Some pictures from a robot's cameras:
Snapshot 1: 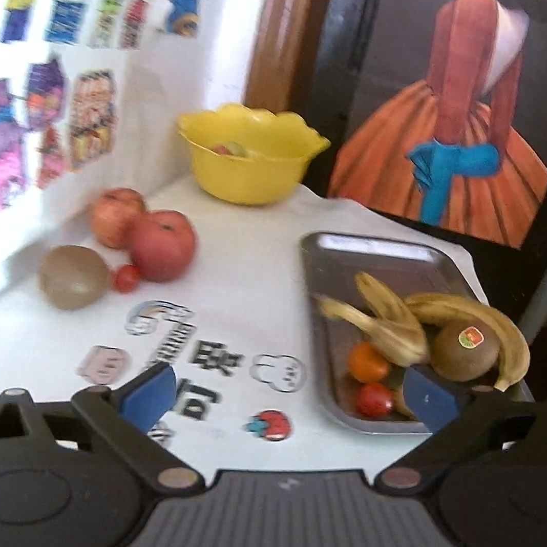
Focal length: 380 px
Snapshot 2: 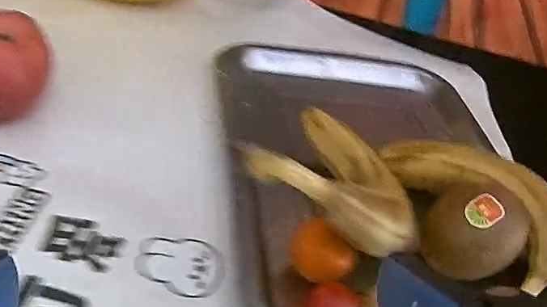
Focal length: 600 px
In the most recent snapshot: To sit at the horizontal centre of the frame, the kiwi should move left.
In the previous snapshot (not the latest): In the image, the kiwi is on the right.
